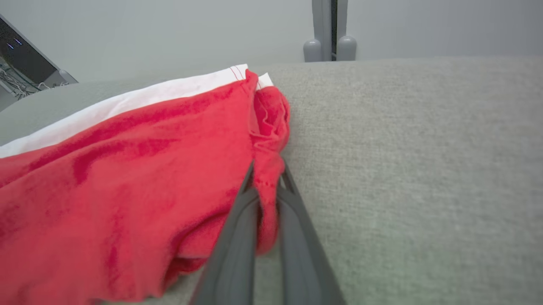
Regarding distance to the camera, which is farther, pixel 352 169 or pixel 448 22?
pixel 448 22

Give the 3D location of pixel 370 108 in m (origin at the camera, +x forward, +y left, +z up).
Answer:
(0.163, -0.078, 0.033)

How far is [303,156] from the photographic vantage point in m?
0.15

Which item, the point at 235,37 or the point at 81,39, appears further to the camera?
the point at 81,39

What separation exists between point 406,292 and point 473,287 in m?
0.03

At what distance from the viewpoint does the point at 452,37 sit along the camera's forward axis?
36.7 cm

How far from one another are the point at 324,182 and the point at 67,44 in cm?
88.7

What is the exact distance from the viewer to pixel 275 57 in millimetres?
487

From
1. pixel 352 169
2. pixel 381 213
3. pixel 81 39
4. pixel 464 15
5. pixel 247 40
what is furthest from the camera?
pixel 81 39

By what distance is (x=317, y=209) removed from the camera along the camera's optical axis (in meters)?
0.12

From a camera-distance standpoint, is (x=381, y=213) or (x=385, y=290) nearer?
(x=385, y=290)

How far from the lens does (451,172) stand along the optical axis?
0.12 metres

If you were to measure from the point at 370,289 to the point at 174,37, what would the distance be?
1.996ft

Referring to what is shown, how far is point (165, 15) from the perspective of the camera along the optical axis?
464mm

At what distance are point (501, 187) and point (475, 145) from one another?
0.099 ft

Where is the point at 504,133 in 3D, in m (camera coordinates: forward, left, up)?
(0.130, -0.154, 0.011)

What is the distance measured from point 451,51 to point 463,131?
37.6cm

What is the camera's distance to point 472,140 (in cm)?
13.2

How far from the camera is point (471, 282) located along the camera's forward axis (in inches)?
3.47

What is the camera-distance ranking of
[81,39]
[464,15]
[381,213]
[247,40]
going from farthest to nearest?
[81,39] > [247,40] > [464,15] > [381,213]

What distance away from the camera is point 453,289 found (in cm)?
8.8

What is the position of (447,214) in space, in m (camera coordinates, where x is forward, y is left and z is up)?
(0.107, -0.094, -0.034)

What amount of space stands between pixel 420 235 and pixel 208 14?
52.0 centimetres
